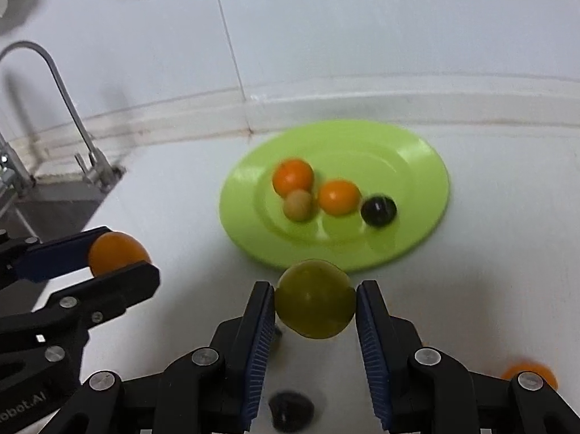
The vertical direction in the picture that takes the yellow-green fruit located at (314, 297) to the tap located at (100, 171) is up.
If the yellow-green fruit located at (314, 297) were picked up and set down at the tap, it would have traveled across the image to the left.
In terms of distance from the viewer, the tap is, compared with the yellow-green fruit located at (314, 297), farther.
